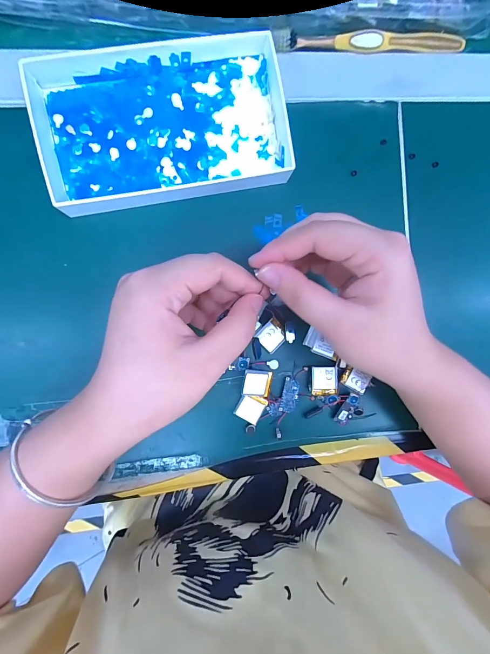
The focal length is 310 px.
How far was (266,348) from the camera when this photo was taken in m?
0.26

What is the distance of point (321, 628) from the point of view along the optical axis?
184mm

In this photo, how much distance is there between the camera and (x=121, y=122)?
0.788 feet

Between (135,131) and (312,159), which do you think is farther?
(312,159)

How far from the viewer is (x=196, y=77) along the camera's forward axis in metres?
0.24

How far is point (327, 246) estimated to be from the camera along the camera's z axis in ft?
0.55

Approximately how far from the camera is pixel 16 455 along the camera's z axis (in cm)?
17.3

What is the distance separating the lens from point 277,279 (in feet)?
0.58

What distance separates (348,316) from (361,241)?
0.128 ft

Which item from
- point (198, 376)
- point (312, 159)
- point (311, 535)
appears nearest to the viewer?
point (198, 376)

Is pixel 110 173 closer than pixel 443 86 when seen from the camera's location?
Yes

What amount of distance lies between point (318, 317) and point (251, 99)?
0.626ft

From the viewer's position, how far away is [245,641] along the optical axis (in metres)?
0.18

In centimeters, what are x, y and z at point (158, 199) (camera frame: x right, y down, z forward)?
(-6.7, -9.8, 24.2)

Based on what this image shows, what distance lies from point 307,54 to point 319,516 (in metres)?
0.37

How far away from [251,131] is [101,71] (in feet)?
0.38

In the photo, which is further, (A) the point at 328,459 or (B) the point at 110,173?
(A) the point at 328,459

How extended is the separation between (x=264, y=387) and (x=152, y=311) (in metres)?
0.13

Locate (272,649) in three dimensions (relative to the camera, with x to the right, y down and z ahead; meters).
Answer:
(0.015, 0.181, 0.176)

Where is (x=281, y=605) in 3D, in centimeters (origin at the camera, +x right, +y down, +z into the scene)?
(2.3, 17.5, 19.8)

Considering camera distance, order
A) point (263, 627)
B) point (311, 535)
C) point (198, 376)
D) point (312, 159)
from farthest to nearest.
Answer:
point (312, 159), point (311, 535), point (263, 627), point (198, 376)

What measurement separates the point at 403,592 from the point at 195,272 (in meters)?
0.22

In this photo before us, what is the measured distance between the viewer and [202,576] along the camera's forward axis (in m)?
0.21
